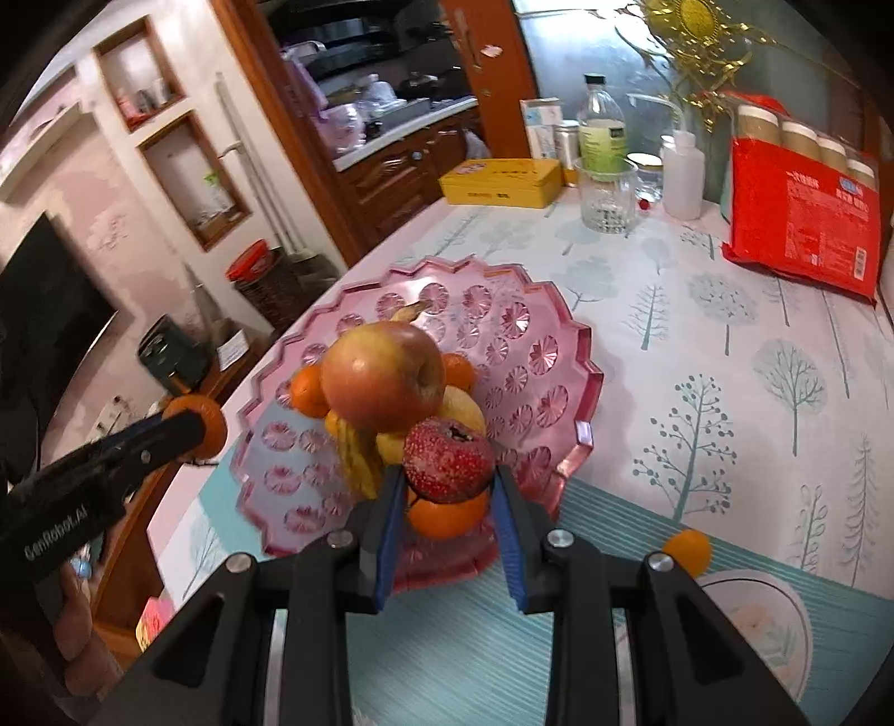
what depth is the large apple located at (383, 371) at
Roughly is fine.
About 16 cm.
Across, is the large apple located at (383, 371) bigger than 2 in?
Yes.
